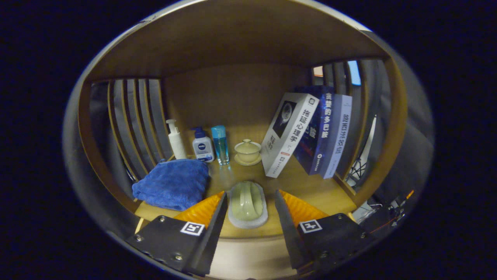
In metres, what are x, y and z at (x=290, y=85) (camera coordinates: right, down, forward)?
(0.135, -0.235, 0.374)

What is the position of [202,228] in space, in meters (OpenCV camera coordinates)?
(-0.032, 0.064, 0.062)

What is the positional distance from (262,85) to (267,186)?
347mm

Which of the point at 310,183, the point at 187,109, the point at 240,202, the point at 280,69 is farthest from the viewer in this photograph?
the point at 187,109

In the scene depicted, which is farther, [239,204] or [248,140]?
[248,140]

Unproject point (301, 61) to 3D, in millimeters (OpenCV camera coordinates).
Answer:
(155, -294, 281)

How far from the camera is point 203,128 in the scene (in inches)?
16.79

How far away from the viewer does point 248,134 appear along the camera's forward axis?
0.45 meters

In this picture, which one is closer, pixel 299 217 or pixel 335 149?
pixel 299 217

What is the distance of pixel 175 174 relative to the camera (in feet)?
0.85

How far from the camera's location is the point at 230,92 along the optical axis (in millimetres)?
377

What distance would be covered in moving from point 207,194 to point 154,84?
0.43m

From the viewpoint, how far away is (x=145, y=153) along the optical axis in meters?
0.48

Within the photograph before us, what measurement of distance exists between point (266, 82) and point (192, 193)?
1.354ft

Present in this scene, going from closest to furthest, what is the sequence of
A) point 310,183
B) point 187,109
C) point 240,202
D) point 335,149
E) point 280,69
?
point 240,202 < point 335,149 < point 310,183 < point 280,69 < point 187,109

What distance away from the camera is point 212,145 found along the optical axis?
0.40 meters

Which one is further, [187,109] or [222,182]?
[187,109]

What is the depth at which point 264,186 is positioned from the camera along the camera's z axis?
11.89 inches

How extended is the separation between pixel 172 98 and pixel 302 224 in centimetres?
50.0

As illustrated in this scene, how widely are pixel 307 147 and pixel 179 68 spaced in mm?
472

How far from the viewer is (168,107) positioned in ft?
1.23

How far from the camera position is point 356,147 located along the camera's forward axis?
211mm

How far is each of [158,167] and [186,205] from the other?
0.557 feet
